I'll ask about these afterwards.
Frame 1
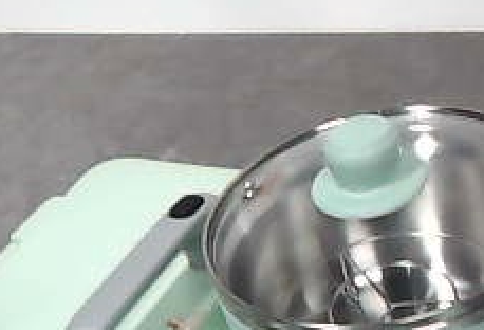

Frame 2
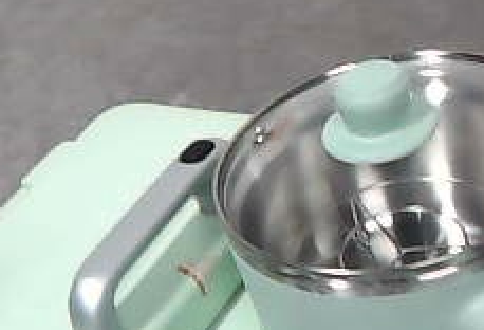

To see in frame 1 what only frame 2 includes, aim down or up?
down
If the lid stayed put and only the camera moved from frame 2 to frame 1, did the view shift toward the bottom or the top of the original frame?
the top
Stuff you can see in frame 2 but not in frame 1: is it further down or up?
down
